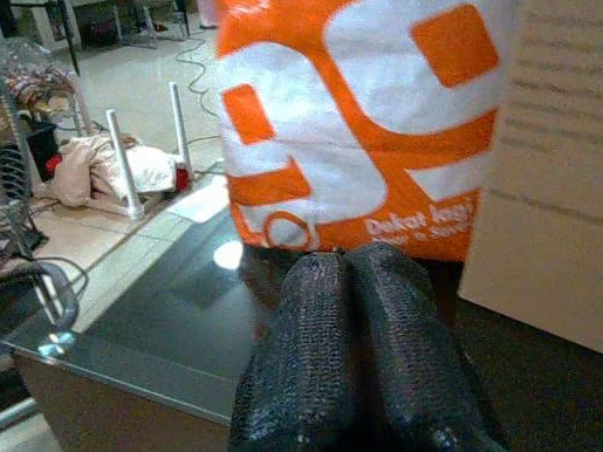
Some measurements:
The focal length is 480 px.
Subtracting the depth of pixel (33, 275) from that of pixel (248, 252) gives -0.22 m.
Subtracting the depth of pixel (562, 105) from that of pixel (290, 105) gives 0.11 m.
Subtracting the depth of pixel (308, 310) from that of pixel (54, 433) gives 0.40 m.
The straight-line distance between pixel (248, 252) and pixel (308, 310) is 0.45 m.
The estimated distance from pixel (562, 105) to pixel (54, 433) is 0.53 m.
